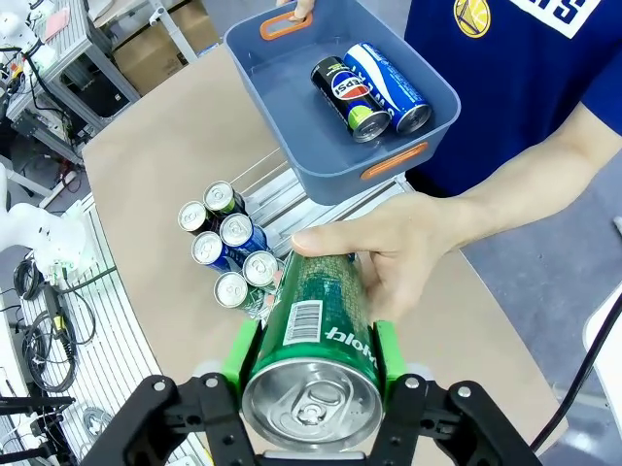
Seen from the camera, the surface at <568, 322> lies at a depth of 132.5 cm.
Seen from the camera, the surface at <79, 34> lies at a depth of 124.1 cm.
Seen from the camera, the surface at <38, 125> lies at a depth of 140.6 cm.
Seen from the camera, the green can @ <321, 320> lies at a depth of 12.5 cm.
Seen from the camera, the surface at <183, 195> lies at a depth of 71.4 cm.
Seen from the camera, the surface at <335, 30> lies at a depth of 45.9 cm.
